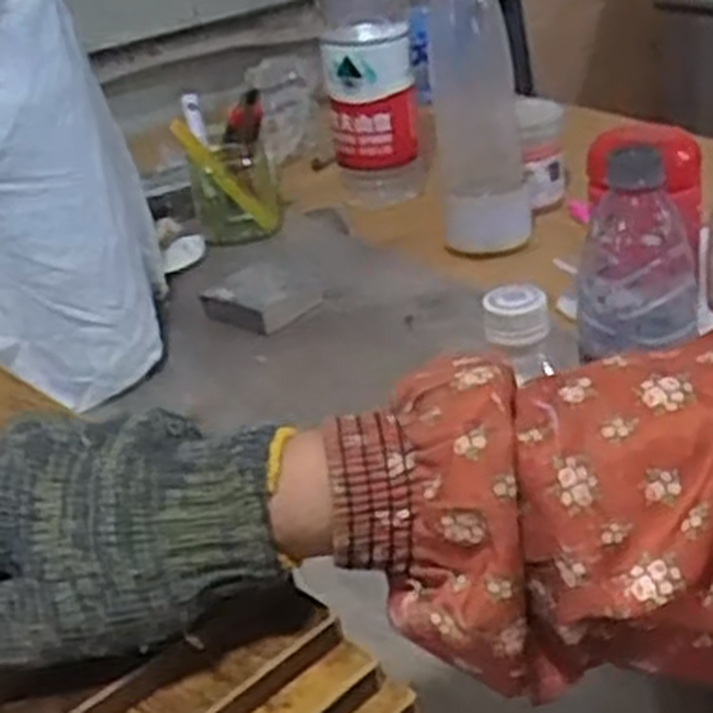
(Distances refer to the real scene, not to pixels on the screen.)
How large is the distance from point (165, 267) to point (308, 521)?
704mm

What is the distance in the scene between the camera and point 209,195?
1.051m

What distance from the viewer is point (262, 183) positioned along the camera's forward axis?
1.032 metres

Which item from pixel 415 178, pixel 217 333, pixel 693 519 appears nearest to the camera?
pixel 693 519

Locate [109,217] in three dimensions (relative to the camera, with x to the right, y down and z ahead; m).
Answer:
(-0.174, -0.098, 0.801)

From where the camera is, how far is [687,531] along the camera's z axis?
0.320m

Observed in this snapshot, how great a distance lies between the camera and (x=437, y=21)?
0.894 m

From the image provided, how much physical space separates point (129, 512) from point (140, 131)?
1.201m

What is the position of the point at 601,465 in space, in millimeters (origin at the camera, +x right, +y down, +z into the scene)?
(75, 33, 334)

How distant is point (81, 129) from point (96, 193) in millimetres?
50

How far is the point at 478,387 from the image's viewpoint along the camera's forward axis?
339 millimetres

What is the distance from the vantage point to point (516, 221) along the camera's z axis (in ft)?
3.192

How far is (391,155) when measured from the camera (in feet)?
3.634

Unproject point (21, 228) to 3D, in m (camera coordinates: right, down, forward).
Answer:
(-0.223, -0.085, 0.762)

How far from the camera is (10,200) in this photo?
2.477 feet

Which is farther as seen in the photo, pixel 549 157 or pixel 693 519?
pixel 549 157

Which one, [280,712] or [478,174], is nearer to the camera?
[280,712]

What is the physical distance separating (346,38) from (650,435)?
77.4 centimetres

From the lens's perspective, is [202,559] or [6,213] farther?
[6,213]

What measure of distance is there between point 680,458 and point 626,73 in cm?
140.5

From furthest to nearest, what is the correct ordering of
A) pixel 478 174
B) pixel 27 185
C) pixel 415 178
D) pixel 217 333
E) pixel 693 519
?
1. pixel 415 178
2. pixel 478 174
3. pixel 217 333
4. pixel 27 185
5. pixel 693 519

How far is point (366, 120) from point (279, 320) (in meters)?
0.283

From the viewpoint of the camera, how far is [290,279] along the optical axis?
3.042 ft
